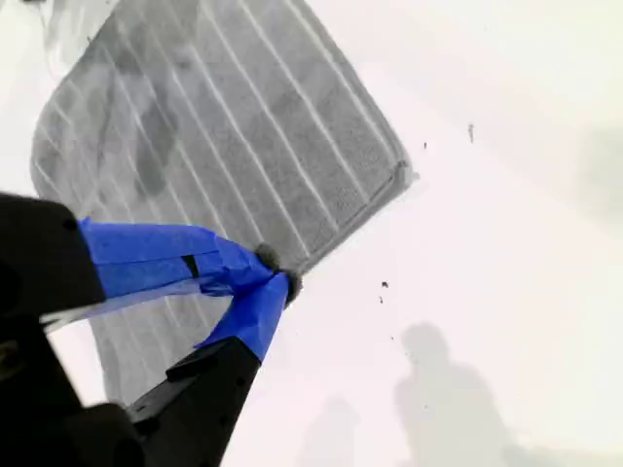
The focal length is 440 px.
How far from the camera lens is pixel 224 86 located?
270 millimetres

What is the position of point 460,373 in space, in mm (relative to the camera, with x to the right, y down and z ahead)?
(67, 64, 202)

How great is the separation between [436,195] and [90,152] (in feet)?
0.947

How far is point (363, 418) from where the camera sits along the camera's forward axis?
22.9 cm

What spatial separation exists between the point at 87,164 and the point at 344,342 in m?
0.266

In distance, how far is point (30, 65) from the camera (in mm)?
418

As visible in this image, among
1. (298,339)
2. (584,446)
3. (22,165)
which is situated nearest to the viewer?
(584,446)

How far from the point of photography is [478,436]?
19.8 centimetres

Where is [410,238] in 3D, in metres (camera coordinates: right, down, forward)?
(0.046, 0.003, 0.212)

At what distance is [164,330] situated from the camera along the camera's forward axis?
0.313 m

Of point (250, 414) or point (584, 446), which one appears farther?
point (250, 414)

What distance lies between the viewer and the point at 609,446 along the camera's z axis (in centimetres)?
17.1

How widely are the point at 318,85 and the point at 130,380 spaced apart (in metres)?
0.264

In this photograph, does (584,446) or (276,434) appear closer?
(584,446)

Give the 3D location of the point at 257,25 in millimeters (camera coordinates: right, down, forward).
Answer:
(-33, -119, 255)

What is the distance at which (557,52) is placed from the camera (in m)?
0.176

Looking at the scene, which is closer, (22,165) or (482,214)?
(482,214)

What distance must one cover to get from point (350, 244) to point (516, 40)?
0.386 feet

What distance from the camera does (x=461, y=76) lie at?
0.196 metres

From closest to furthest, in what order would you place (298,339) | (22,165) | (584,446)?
(584,446) → (298,339) → (22,165)

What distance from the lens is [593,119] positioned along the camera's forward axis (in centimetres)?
16.9

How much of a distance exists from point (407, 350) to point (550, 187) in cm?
9.8

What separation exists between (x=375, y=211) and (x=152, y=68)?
0.199 metres
